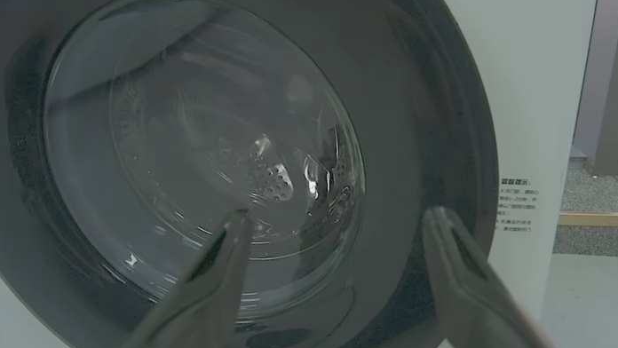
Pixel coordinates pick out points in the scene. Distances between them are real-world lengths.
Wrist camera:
Between the point at (360,148) and the point at (484,48), the distance is 114 millimetres.
Of the point at (481,102) and the point at (335,326), the more remote from the camera is the point at (335,326).
Between the point at (309,205) and the point at (481,102), the distance is 187 millimetres.
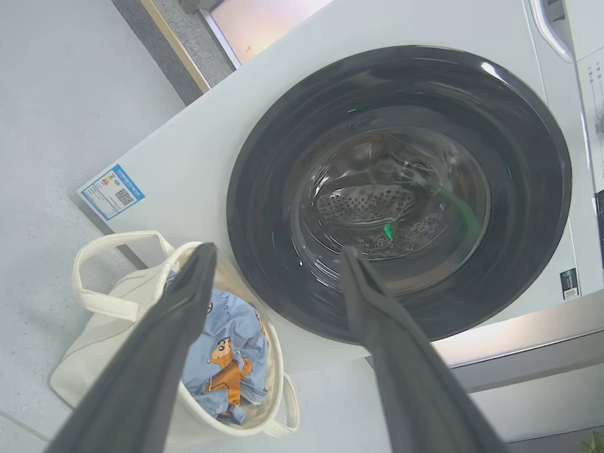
Between the point at (184,119) and the point at (36,154), the distance is 302 millimetres.
Of the point at (338,44) and the point at (184,119), the more remote from the camera is the point at (184,119).
Between the point at (579,197) and the point at (338,44), the distance is 409 millimetres.
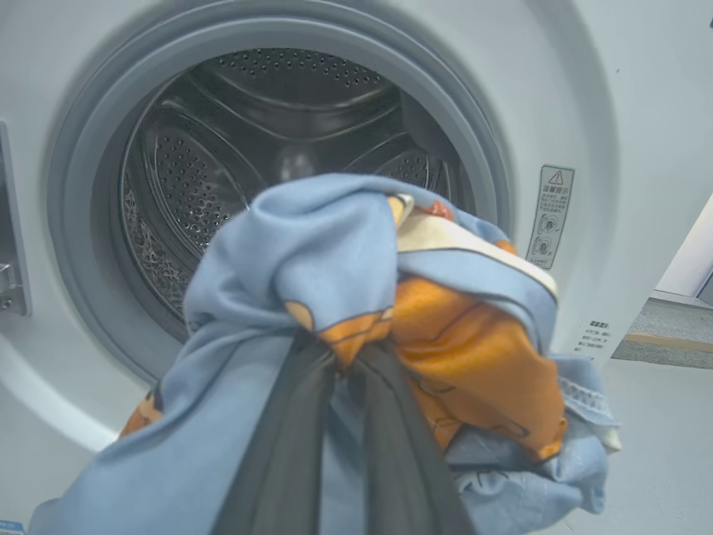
Between the point at (304,289) and the point at (461,339), the distance is 40 millimetres.
Of the point at (35,281) and the point at (304,289), the more remote from the camera is the point at (35,281).
Between the point at (125,252) and the point at (269,287), the distance is 255 millimetres.
